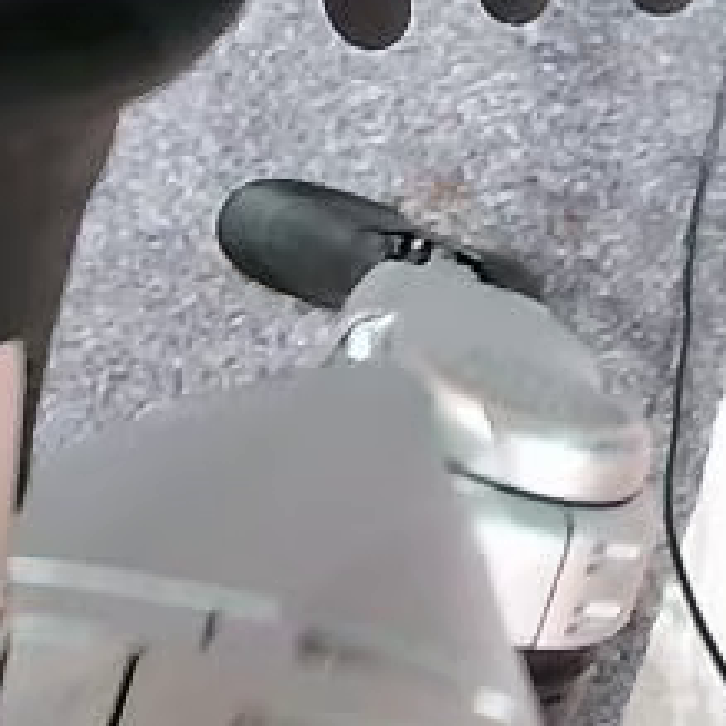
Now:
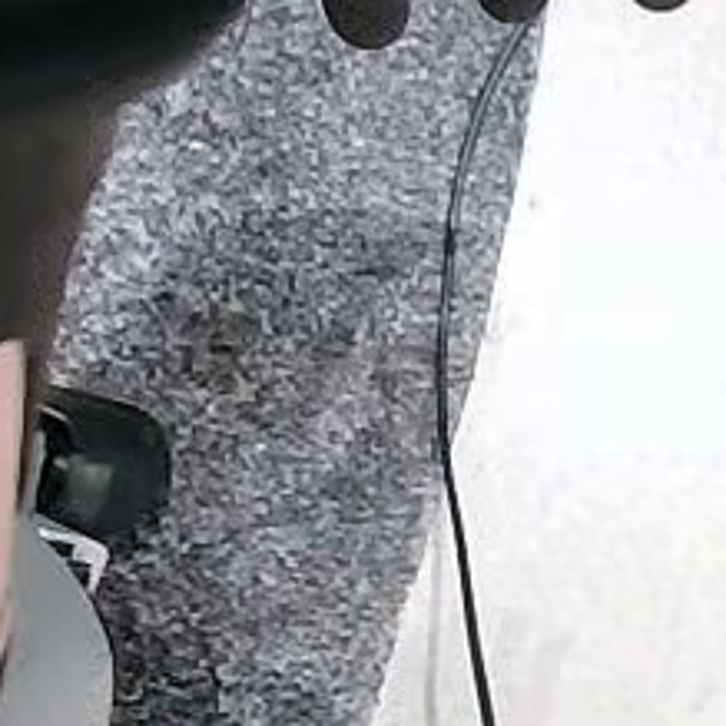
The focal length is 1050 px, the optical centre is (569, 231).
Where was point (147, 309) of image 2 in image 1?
[518, 190]
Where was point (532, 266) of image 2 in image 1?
out of view
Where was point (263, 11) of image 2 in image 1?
out of view
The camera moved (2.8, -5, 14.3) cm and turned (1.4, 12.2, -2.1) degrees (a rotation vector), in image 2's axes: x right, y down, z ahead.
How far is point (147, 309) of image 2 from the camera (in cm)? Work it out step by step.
Same point in image 1: (518, 190)
Lens distortion: small
Corrected for the turn = (518, 190) rotated by (-1.4, -12.2, 2.1) degrees = (289, 209)
Disparity in x = 289 - 147 = 142 px
Pixels from centre = 289 - 569 = -280 px
Depth = (focal length * move right - pixels from centre * move ahead) / disparity = (1050 * 2.8 - (-280) * 14.3) / 142 = (2940 - (-4004)) / 142 = 6944 / 142 = 48.9 cm
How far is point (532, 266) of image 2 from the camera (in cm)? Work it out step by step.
Same point in image 1: out of view, so can't triangulate
Depth by eye: about 57.3 cm
